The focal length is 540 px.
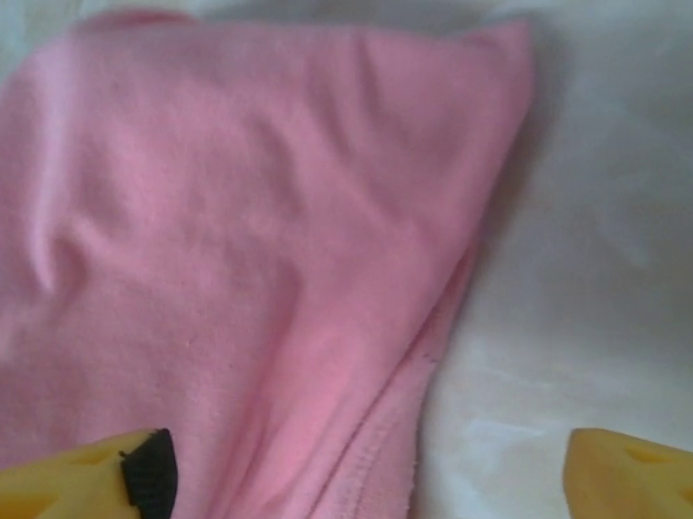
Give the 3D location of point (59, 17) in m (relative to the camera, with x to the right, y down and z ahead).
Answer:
(-0.171, -0.144, 0.321)

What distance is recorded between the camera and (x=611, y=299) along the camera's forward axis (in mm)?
135

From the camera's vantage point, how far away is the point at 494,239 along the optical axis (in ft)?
0.506

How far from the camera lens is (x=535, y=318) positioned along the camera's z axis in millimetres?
144

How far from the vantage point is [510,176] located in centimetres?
15.4

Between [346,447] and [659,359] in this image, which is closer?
[659,359]

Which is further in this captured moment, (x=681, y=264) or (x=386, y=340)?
(x=386, y=340)

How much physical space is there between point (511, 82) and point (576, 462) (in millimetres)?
102

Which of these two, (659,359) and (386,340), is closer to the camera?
(659,359)

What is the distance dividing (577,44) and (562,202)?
0.152 ft

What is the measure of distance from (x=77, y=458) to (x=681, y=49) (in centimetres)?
16.1

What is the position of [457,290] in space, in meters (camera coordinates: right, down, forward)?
(0.032, 0.009, 0.155)

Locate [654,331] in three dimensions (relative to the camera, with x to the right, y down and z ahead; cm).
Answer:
(7.5, 1.8, 12.8)

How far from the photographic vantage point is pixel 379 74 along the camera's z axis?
0.141 meters

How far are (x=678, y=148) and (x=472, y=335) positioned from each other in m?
0.072

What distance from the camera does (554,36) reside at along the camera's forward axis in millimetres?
153

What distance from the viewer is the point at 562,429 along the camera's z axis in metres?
0.136

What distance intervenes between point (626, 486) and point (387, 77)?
109 millimetres

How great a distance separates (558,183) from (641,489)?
0.096m

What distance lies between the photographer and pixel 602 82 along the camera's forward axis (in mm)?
143

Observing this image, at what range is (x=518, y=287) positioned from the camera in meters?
0.148
